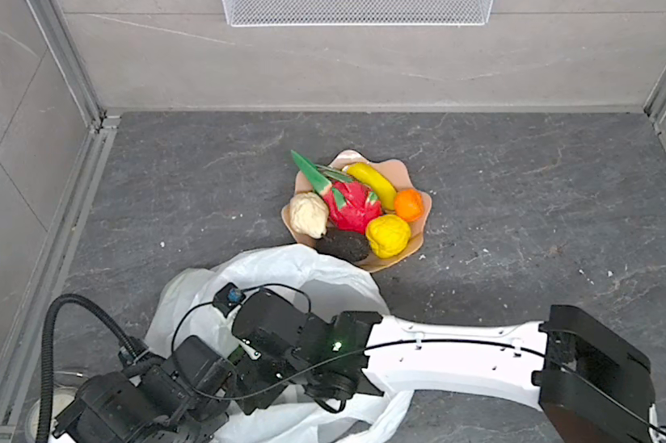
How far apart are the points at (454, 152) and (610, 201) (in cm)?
30.0
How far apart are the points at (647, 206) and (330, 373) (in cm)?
76.3
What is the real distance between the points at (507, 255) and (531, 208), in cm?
11.5
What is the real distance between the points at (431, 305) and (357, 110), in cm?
45.4
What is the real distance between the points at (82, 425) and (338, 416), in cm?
30.0
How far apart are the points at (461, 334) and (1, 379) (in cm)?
77.6
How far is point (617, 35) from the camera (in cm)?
112.1
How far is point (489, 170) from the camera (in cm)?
113.6
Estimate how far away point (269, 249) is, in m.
0.82
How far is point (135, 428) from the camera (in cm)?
50.7
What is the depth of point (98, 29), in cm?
111.0
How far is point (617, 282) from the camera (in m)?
0.98
